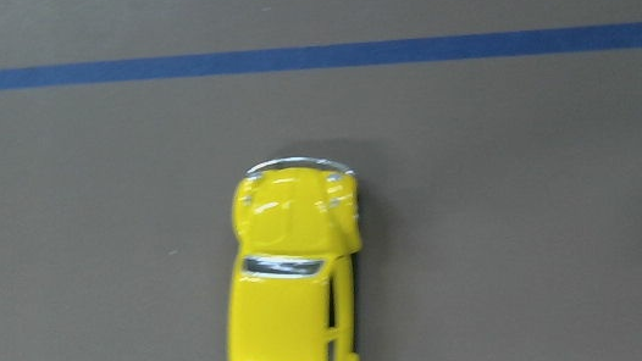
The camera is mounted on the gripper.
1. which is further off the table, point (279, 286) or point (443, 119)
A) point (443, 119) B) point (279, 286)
B)
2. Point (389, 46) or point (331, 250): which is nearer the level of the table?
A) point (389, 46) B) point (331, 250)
A)
